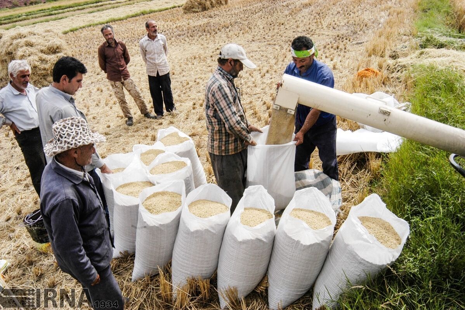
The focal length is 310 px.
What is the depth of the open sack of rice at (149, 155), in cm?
346.7
